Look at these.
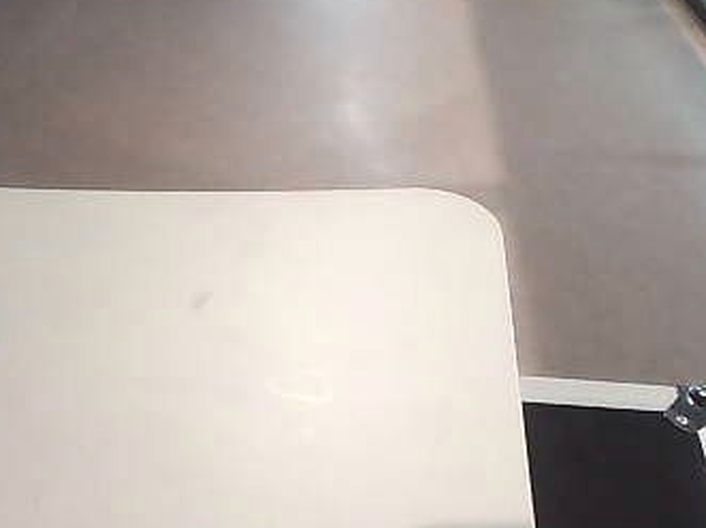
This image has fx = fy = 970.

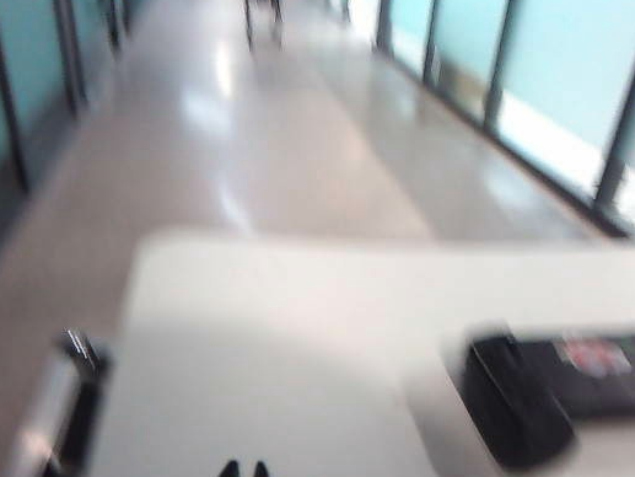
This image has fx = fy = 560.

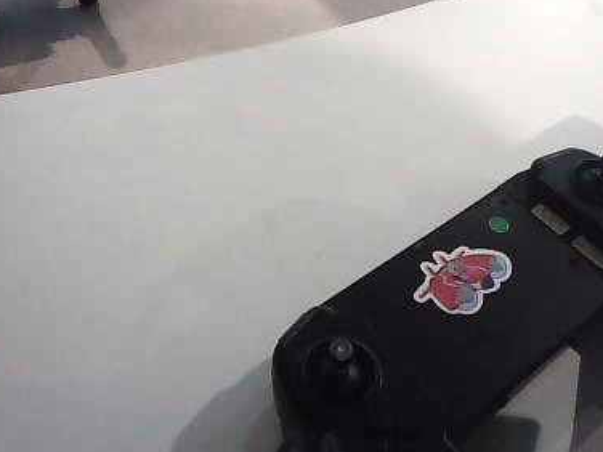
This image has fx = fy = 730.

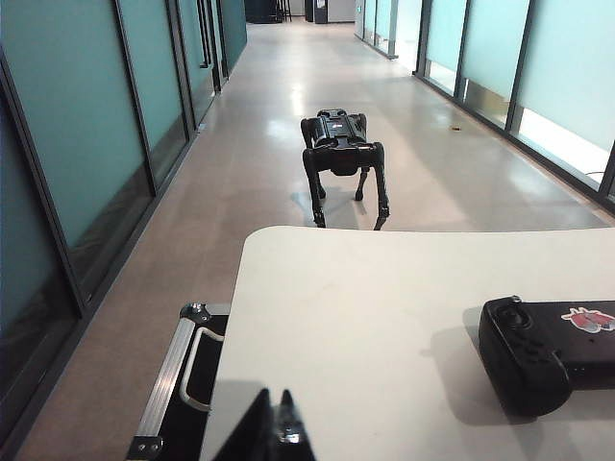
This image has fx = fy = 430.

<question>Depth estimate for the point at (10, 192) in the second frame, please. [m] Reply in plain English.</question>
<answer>In camera coordinates, the point at (10, 192) in the second frame has a depth of 2.08 m.</answer>
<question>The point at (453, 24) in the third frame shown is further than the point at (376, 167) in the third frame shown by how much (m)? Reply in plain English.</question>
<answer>Measured from the camera, the point at (453, 24) in the third frame shown sits behind the point at (376, 167) in the third frame shown by 0.09 m.</answer>
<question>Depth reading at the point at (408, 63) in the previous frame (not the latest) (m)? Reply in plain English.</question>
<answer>The point at (408, 63) in the previous frame (not the latest) appears at a camera distance of 0.49 m.</answer>
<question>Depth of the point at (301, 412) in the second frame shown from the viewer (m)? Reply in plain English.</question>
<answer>The picture puts the point at (301, 412) in the second frame shown at a depth of 0.39 m.</answer>
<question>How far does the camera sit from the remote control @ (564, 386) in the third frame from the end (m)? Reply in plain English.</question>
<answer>Along the camera's viewing axis, the remote control @ (564, 386) in the third frame from the end is 0.40 m out.</answer>
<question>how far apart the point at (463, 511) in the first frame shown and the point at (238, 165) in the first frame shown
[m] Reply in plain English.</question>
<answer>The point at (238, 165) in the first frame shown lies at a distance from the point at (463, 511) in the first frame shown of about 1.85 m.</answer>
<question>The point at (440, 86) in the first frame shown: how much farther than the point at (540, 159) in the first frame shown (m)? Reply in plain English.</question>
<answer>Compared with the point at (540, 159) in the first frame shown, the point at (440, 86) in the first frame shown is farther from the lens by 0.35 m.</answer>
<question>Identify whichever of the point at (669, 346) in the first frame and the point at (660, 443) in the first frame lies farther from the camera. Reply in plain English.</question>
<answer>Comparing how far the point at (669, 346) in the first frame and the point at (660, 443) in the first frame are from the camera, the farther is the point at (669, 346) in the first frame.</answer>
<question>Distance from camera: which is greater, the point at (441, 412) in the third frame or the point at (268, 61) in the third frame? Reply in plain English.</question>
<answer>Seen from the camera, of the point at (441, 412) in the third frame and the point at (268, 61) in the third frame the further one is the point at (268, 61) in the third frame.</answer>
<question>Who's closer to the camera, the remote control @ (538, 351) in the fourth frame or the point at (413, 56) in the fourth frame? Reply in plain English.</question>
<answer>In the depth comparison of the remote control @ (538, 351) in the fourth frame and the point at (413, 56) in the fourth frame, the closer one is the remote control @ (538, 351) in the fourth frame.</answer>
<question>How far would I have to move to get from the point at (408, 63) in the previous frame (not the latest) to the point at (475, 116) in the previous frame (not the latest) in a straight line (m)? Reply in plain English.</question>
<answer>A string stretched from the point at (408, 63) in the previous frame (not the latest) to the point at (475, 116) in the previous frame (not the latest) would measure 0.07 m.</answer>
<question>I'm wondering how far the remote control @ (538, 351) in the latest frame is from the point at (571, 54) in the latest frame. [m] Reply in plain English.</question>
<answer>From the point at (571, 54) in the latest frame to the remote control @ (538, 351) in the latest frame it is 2.80 m.</answer>
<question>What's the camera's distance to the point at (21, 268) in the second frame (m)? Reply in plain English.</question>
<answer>Relative to the camera, the point at (21, 268) in the second frame sits at a depth of 1.81 m.</answer>
